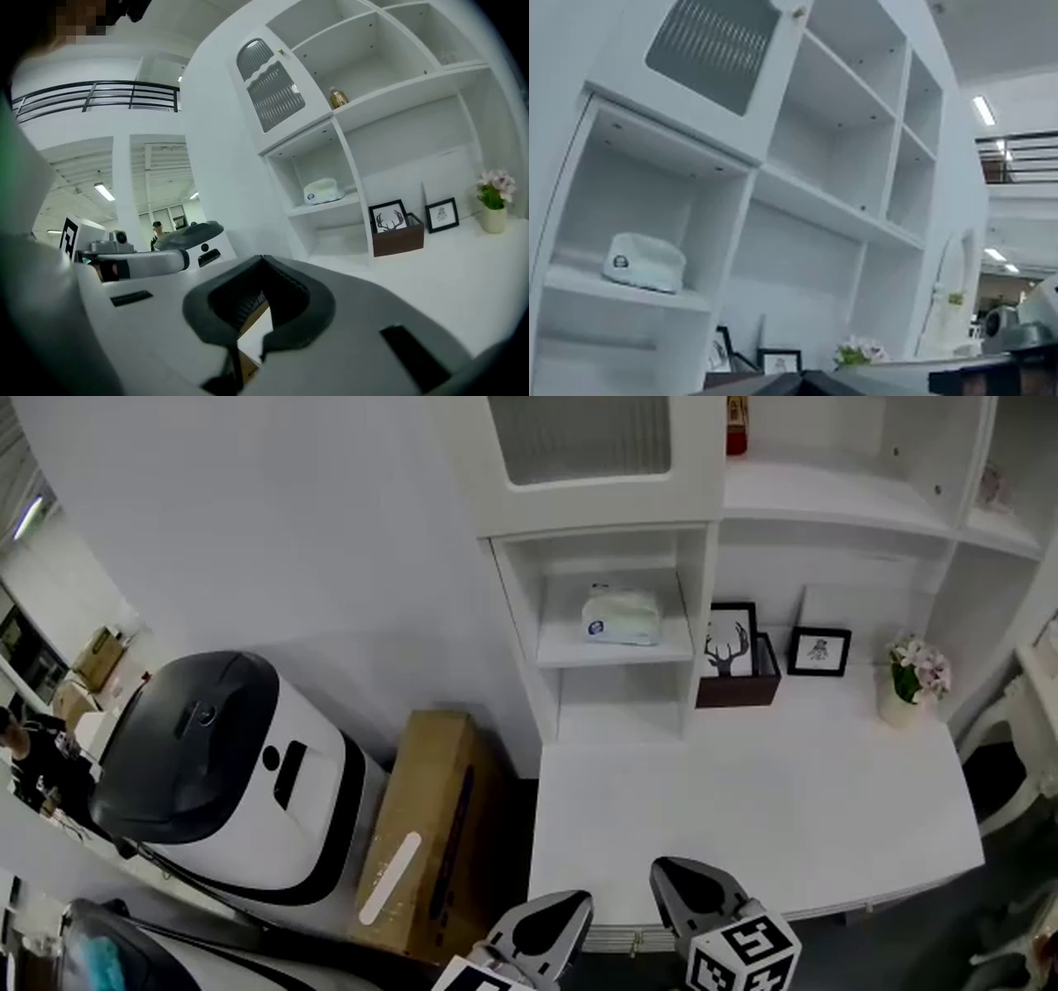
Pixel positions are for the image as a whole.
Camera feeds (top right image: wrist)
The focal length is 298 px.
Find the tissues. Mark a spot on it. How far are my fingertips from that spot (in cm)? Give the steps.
Where the fingertips would meet: pixel (815, 355), depth: about 11.0 cm
Tissues: pixel (642, 264), depth: about 43.1 cm
Ahead = object depth - fingertip depth = 43.1 - 11.0 = 32.1 cm
Right of the fingertips: about -24.3 cm
Down from the fingertips: about 1.9 cm
Total distance = sqrt(ahead^2 + right^2 + down^2) = sqrt(32.1^2 + (-24.3)^2 + 1.9^2) = 40.3 cm
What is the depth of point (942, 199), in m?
1.546
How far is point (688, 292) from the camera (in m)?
0.518
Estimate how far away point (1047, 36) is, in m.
3.486
